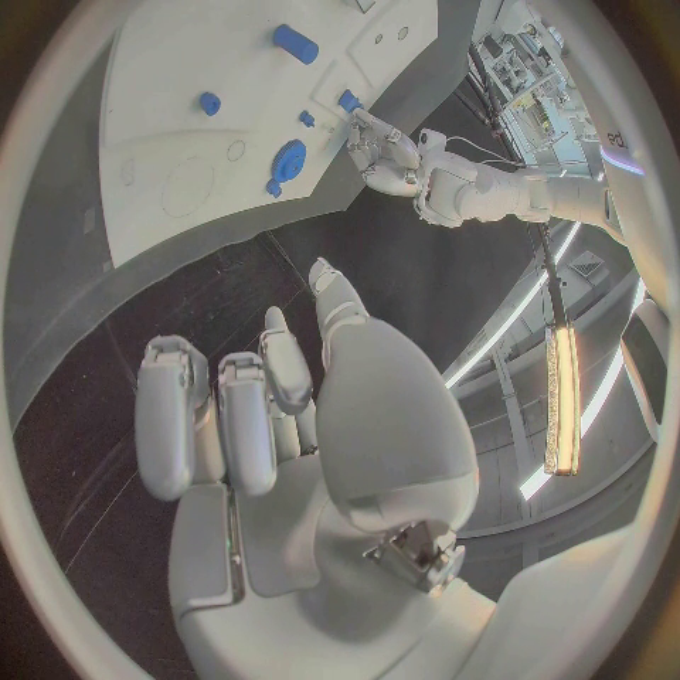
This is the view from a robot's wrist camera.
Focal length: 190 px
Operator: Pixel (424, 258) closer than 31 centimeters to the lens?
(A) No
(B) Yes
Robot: (A) No
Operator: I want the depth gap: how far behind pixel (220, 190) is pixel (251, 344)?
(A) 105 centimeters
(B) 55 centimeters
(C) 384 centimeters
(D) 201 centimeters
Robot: (B) 55 centimeters
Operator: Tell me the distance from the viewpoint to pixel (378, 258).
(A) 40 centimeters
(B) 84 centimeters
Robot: (B) 84 centimeters
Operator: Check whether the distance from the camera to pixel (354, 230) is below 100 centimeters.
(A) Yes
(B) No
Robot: (A) Yes
